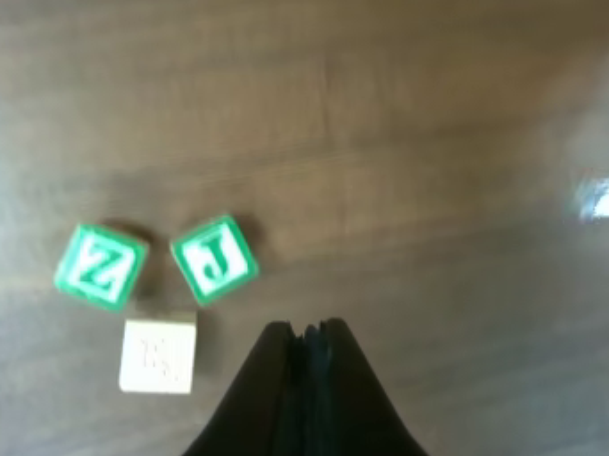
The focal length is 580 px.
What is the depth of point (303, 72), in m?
0.30
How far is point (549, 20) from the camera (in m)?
0.32
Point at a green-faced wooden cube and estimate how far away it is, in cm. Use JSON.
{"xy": [211, 252], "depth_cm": 25.4}
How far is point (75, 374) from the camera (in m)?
0.27
